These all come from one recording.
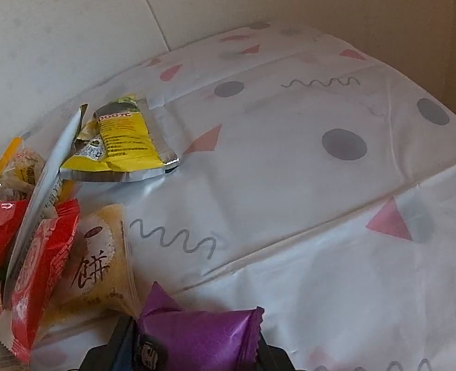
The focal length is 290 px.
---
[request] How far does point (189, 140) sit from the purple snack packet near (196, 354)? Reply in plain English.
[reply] The Euclidean distance from the purple snack packet near (196, 354) to point (189, 140) measures 14.7 cm.
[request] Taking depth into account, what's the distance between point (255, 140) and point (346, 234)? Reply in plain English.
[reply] In the real scene, point (255, 140) and point (346, 234) are separated by 8.5 cm, point to point.
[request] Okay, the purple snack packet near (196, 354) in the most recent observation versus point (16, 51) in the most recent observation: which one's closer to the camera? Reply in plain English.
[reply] Measured from the camera, the closer of the purple snack packet near (196, 354) in the most recent observation and point (16, 51) in the most recent observation is the purple snack packet near (196, 354) in the most recent observation.
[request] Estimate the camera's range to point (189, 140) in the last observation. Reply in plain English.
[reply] The depth of point (189, 140) in the last observation is 20.0 cm.
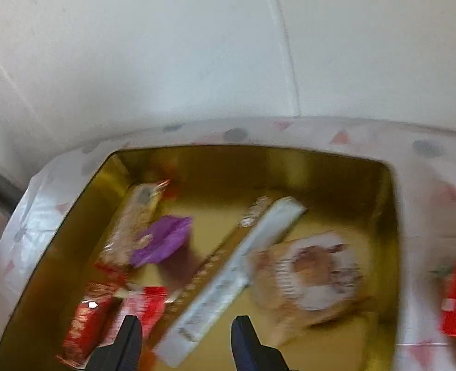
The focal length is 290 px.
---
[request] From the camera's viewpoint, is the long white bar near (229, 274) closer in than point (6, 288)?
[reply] yep
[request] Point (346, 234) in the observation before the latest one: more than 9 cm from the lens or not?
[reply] yep
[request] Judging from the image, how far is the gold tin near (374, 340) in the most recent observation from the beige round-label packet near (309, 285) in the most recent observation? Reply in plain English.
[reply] Between the gold tin near (374, 340) in the most recent observation and the beige round-label packet near (309, 285) in the most recent observation, the distance is 6.2 cm.
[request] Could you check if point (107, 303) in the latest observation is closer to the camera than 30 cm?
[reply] yep
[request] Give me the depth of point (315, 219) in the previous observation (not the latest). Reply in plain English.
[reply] The photo places point (315, 219) in the previous observation (not the latest) at a depth of 14.0 cm.
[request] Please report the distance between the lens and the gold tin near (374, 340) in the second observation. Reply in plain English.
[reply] The estimated depth of the gold tin near (374, 340) in the second observation from the camera is 15.3 cm.
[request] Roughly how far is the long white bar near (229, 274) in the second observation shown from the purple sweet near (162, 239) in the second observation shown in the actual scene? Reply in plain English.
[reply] From the long white bar near (229, 274) in the second observation shown to the purple sweet near (162, 239) in the second observation shown it is 6.4 cm.
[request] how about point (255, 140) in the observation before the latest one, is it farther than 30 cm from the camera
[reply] nope
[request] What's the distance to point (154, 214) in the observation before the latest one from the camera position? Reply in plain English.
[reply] Point (154, 214) in the observation before the latest one sits 16.2 cm from the camera.
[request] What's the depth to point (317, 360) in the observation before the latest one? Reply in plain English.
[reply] Measured from the camera, point (317, 360) in the observation before the latest one is 9.6 cm away.
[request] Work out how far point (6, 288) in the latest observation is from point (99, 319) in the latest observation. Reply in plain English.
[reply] Point (99, 319) in the latest observation lies at a distance from point (6, 288) in the latest observation of about 19.0 cm.
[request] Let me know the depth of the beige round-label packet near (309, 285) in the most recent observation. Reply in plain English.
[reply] Looking through the camera, the beige round-label packet near (309, 285) in the most recent observation is about 18.4 cm away.
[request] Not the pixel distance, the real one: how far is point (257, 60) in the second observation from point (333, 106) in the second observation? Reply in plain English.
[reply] Point (333, 106) in the second observation lies at a distance from point (257, 60) in the second observation of about 10.1 cm.
